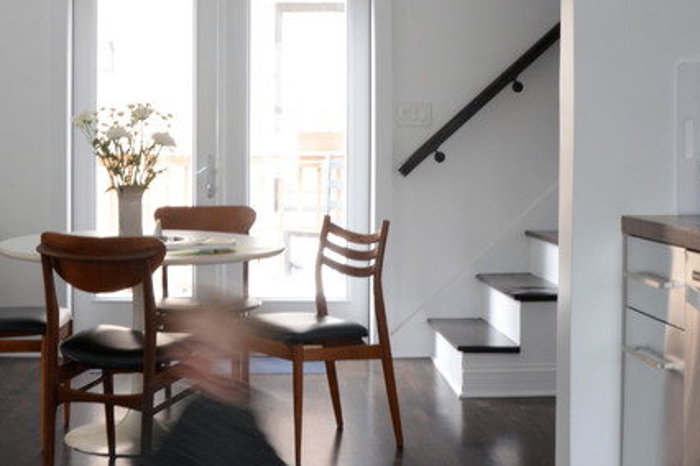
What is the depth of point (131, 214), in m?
4.793
